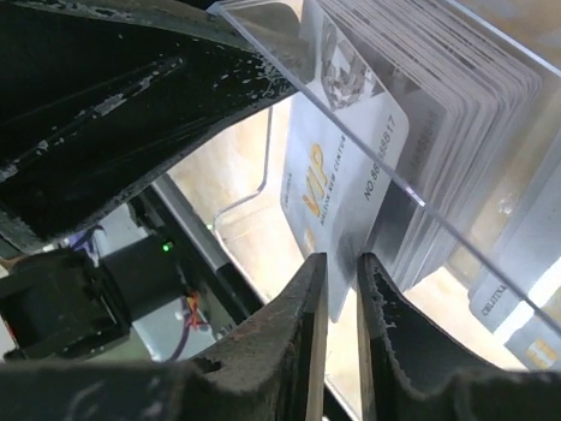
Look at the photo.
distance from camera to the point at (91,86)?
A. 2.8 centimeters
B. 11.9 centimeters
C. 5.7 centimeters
B.
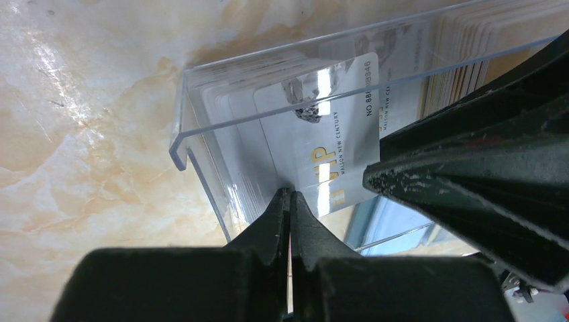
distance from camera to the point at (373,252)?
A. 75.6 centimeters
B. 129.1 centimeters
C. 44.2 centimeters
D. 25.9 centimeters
D.
